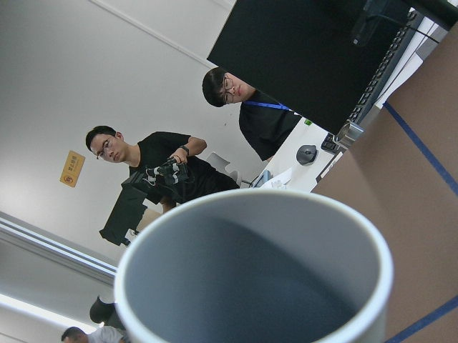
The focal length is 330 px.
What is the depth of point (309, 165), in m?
1.101
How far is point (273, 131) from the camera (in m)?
1.644
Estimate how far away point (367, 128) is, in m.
0.669
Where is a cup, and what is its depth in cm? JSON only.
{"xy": [248, 264], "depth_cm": 14.2}
